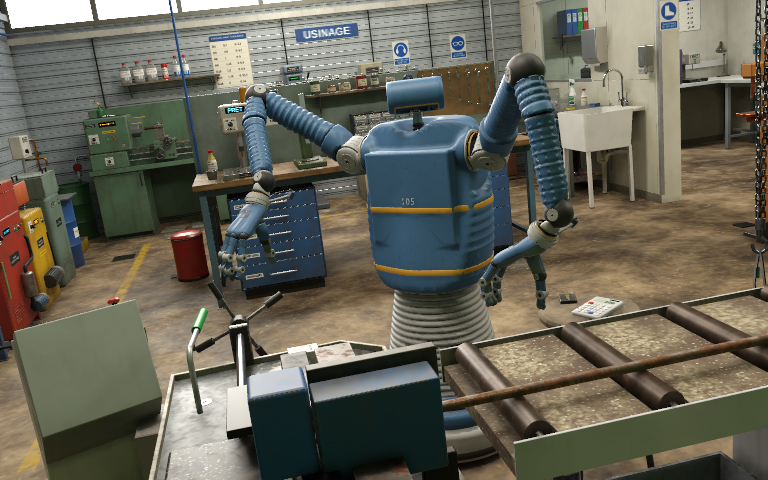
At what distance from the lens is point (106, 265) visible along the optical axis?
643.7cm

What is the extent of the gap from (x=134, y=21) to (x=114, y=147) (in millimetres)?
1485

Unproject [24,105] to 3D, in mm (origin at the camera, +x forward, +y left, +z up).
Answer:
(7677, 3949, 1477)

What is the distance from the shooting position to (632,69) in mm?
6410

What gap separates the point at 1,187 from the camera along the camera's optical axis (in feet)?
15.061

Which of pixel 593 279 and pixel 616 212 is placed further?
pixel 616 212

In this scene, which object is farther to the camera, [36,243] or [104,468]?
[36,243]

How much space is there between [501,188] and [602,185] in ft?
8.674

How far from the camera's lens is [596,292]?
4.228 meters

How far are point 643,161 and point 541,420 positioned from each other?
5653 millimetres

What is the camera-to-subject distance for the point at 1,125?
6.864m

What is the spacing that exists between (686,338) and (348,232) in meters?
5.047

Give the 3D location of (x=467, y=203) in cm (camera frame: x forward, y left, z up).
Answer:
(244.4, -29.2, 12.8)

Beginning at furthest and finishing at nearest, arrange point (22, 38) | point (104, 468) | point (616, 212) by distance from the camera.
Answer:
point (22, 38) → point (616, 212) → point (104, 468)

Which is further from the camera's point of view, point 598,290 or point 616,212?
point 616,212

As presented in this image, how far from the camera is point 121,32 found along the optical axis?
767.2cm

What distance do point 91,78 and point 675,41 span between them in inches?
236.48

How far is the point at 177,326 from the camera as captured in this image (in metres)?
4.509

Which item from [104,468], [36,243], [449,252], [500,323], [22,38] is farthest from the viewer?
[22,38]

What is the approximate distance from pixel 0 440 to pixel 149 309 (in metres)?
1.782

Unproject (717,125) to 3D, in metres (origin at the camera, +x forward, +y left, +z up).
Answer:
(9.489, -4.528, 1.555)

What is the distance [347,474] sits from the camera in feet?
4.119

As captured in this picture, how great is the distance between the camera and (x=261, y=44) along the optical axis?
805.1 cm
